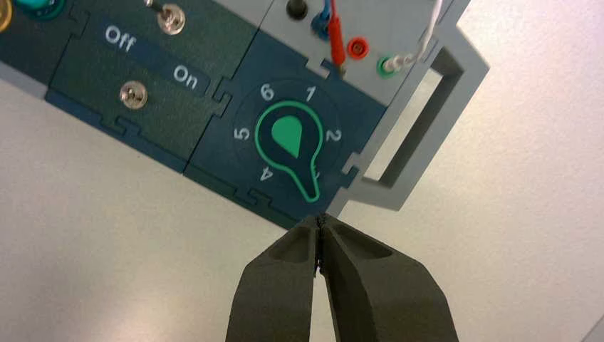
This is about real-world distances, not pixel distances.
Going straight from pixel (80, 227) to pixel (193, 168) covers 7.2 inches.
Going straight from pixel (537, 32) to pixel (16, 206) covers 20.8 inches.
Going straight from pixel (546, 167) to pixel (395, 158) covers 7.7 inches.
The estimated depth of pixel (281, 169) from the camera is 8.2 inches.
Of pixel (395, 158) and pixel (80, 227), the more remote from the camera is pixel (80, 227).
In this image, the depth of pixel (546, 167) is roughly 12.0 inches.
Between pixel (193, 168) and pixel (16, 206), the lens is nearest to pixel (193, 168).
